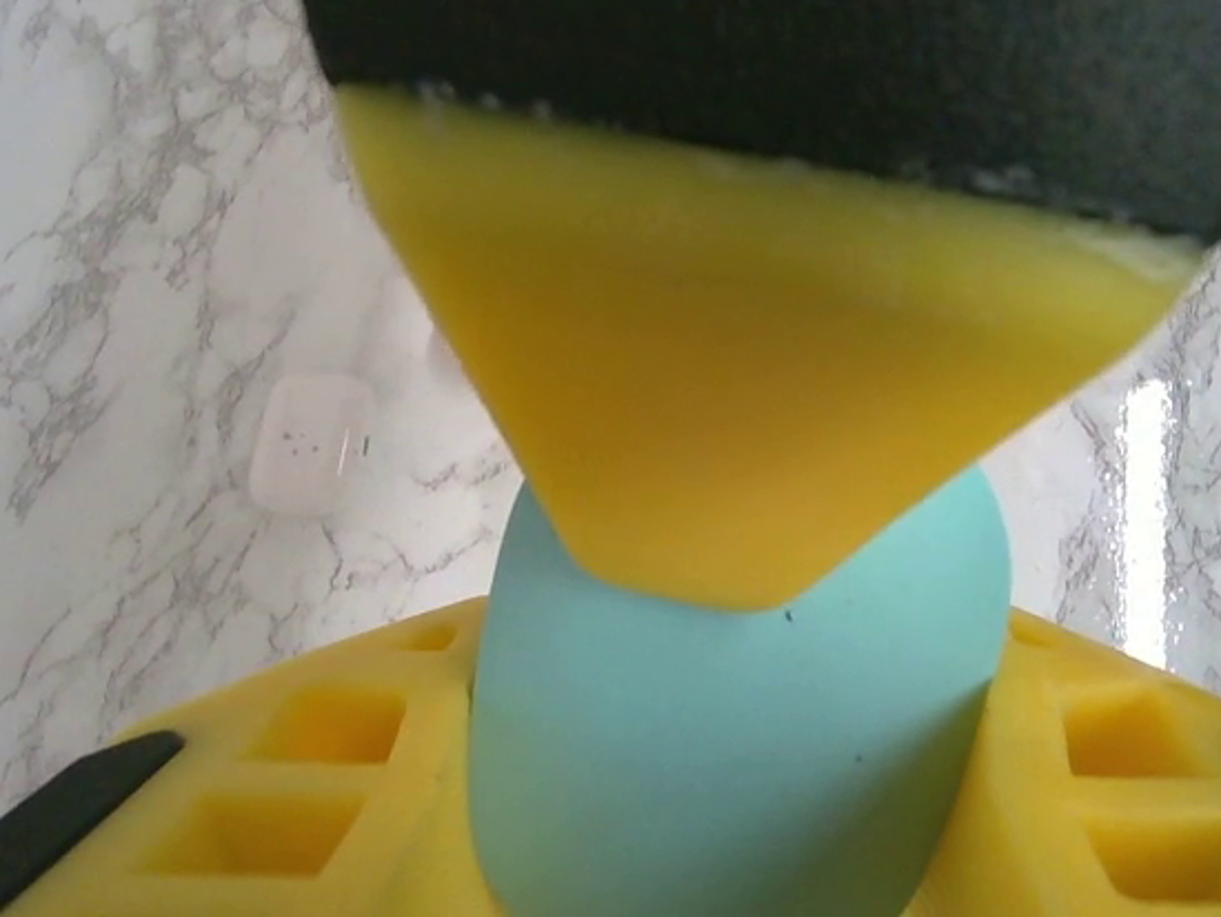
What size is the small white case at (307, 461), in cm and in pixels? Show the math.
Physical size ≈ 6.1 cm
Opposite edges: (295, 514), (327, 374)
Apparent size = √((327 - 295)² + (514 - 374)²) = 144 px
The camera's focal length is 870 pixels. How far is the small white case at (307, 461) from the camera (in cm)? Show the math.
Distance from the camera = focal length × physical size / apparent size = 870 × 6.1 / 144 = 36.9 cm
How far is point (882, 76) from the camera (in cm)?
3.4
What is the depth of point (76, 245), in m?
0.415
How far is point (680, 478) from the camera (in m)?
0.047
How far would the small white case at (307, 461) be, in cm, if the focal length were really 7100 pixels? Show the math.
Distance from the camera = focal length × physical size / apparent size = 7100 × 6.1 / 144 = 300.8 cm
